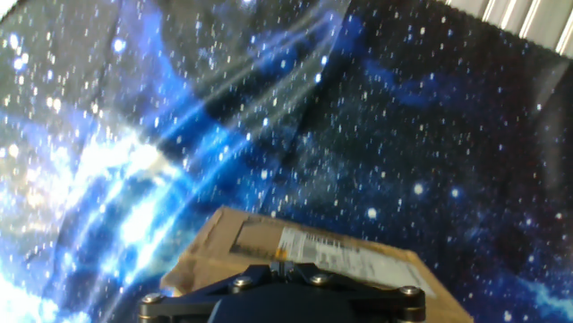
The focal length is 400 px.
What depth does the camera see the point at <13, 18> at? 40.3cm
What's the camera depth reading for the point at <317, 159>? 41.3cm
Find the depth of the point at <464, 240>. 41.9cm
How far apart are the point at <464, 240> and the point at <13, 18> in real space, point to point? 50.7cm
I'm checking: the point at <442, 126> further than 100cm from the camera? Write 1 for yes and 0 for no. 0
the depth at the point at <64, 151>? 41.9cm
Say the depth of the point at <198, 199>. 41.5cm
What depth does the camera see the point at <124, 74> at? 40.8cm
